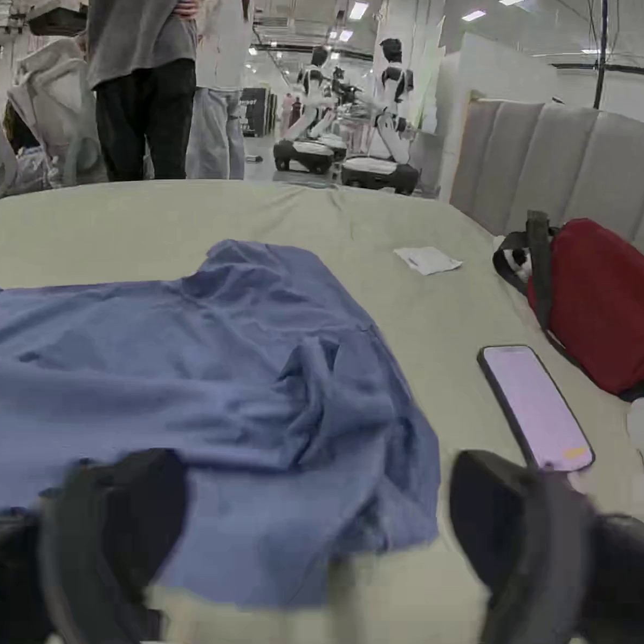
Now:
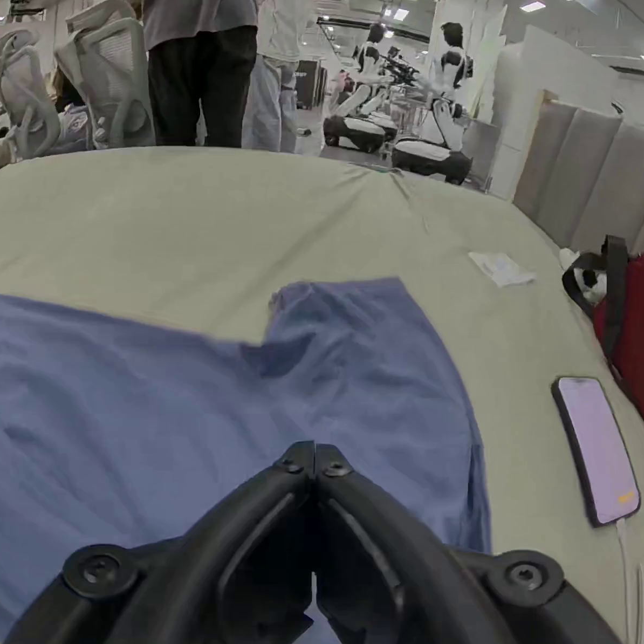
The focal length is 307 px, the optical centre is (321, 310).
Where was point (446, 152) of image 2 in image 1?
[393, 165]
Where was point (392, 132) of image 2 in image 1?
[342, 152]
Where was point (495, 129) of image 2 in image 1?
[439, 138]
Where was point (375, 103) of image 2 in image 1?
[324, 125]
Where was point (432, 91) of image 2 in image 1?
[375, 108]
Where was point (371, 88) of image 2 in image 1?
[318, 110]
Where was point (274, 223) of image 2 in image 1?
[210, 241]
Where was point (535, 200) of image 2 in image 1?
[470, 197]
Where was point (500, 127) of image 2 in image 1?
[444, 136]
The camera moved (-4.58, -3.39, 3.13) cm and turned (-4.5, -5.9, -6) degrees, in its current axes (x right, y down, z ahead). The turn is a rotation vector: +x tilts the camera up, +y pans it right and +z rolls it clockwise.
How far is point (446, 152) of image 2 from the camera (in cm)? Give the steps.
Match in image 1: (393, 165)
Lens distortion: too large to triangulate
Depth by eye ≈ 231.7 cm
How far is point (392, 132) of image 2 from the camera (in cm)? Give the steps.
Match in image 1: (342, 152)
Lens distortion: too large to triangulate
Depth by eye ≈ 338.6 cm
